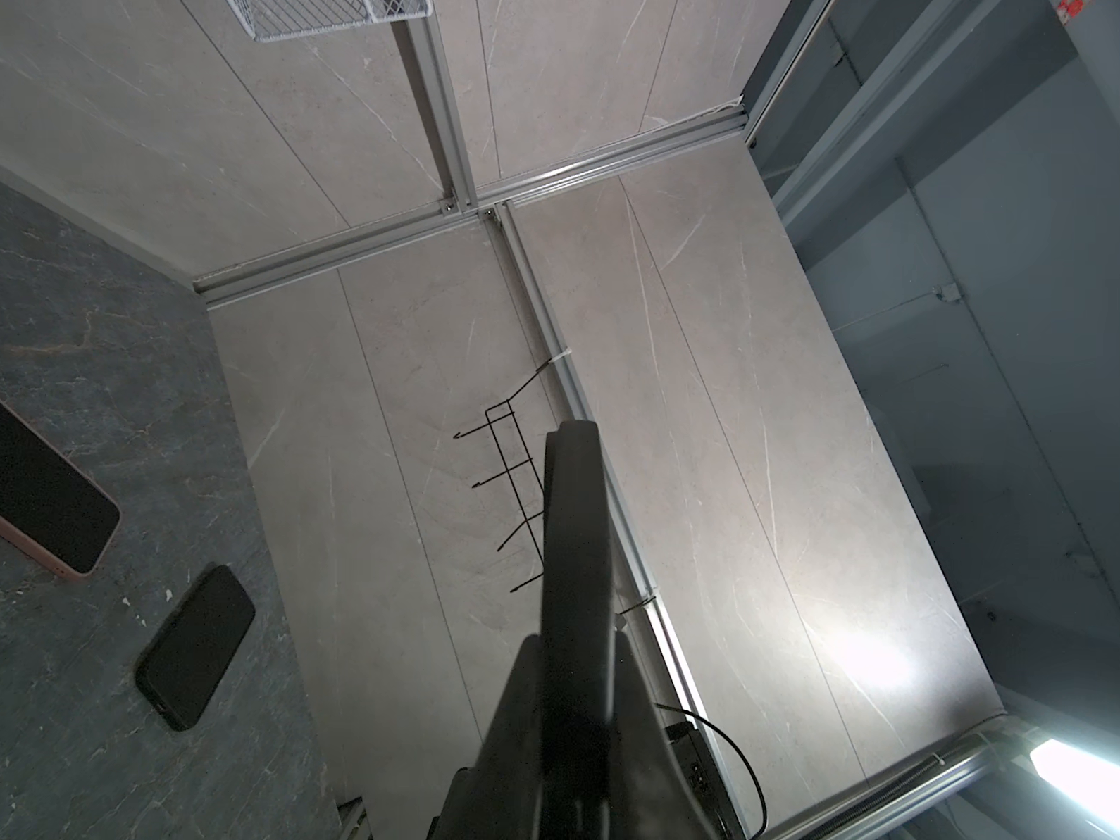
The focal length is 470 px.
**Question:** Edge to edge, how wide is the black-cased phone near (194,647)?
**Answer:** About 7.8 centimetres across.

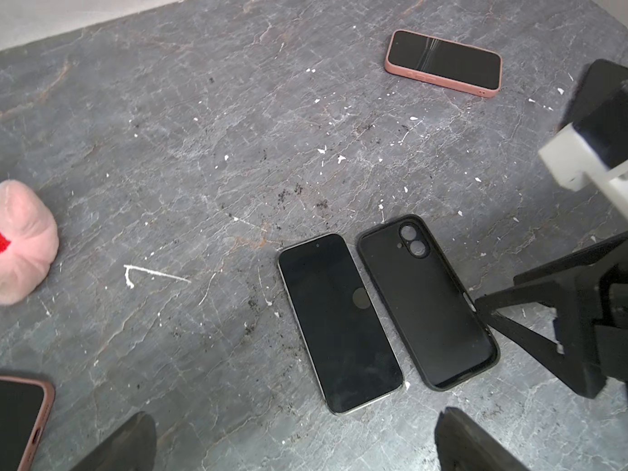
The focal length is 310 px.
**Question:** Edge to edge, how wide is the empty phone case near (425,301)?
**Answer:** About 8.0 centimetres across.

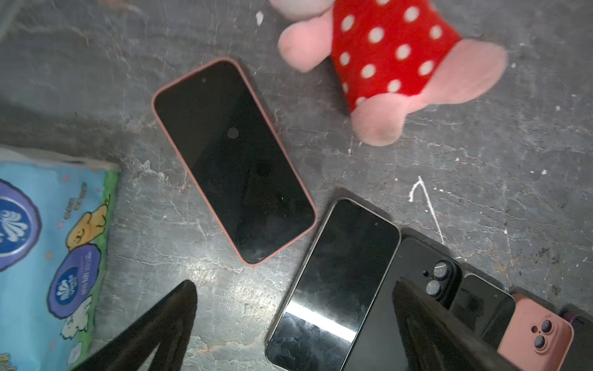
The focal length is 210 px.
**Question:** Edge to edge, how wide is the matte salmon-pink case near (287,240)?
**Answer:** About 7.5 centimetres across.

